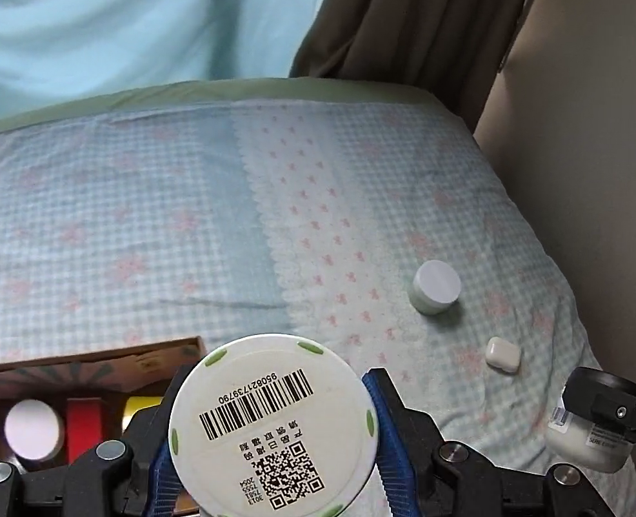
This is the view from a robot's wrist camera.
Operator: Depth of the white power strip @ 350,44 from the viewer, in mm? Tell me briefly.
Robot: There isn't a white power strip in this view.
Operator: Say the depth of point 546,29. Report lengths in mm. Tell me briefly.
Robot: 696 mm.
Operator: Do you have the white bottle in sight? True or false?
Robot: true
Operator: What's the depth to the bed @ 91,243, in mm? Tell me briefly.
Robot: Estimated at 500 mm.
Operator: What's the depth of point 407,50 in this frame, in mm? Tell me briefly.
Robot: About 837 mm from the camera.
